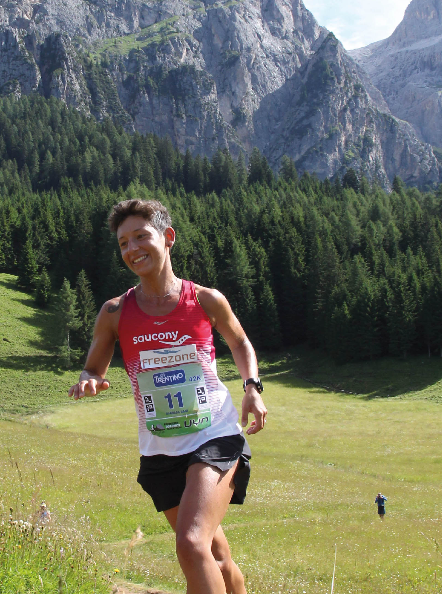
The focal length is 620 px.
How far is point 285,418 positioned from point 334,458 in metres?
15.9

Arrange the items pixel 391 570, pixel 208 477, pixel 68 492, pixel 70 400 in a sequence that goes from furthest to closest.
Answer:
1. pixel 70 400
2. pixel 68 492
3. pixel 391 570
4. pixel 208 477

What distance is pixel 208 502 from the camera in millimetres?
4289

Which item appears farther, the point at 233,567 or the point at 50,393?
the point at 50,393

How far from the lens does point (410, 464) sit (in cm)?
3954

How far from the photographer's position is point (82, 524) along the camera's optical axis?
35.0ft

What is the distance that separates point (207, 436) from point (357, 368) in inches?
3118

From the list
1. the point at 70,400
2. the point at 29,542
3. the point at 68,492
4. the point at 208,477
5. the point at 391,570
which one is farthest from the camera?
the point at 70,400

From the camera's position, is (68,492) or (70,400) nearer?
(68,492)

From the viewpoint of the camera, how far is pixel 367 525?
1803 cm

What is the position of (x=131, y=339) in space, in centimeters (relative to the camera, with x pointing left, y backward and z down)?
(70, -480, 33)

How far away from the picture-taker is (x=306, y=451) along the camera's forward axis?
43414mm

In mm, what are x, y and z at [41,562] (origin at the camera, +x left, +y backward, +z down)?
(1590, -5409, 2355)

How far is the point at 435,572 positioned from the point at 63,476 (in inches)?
612

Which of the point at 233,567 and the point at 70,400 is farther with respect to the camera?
the point at 70,400

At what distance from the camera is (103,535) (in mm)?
13438

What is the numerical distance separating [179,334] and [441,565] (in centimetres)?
947

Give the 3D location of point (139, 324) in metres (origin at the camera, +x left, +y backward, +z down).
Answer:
(0.64, -4.82, 0.22)

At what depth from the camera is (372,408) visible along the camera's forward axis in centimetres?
6188

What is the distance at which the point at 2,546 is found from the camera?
528 cm

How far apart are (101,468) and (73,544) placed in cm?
2118

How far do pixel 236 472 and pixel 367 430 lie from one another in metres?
49.1

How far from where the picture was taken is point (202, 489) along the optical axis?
4.32 m
